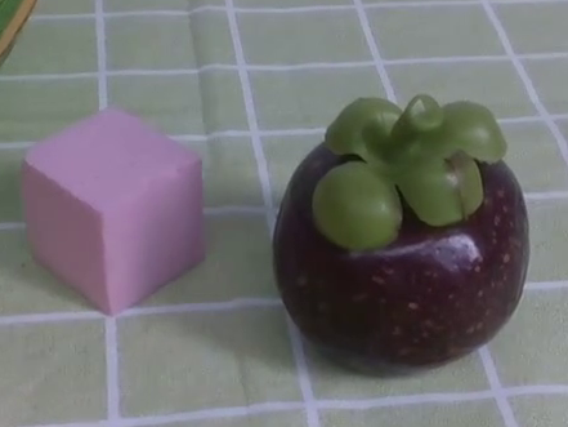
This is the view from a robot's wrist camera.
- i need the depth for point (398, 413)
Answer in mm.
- about 283 millimetres
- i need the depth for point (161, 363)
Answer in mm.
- about 293 millimetres
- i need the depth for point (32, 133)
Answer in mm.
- about 368 millimetres
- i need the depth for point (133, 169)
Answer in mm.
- about 298 millimetres
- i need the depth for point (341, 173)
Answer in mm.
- about 265 millimetres
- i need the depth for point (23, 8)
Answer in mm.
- about 350 millimetres
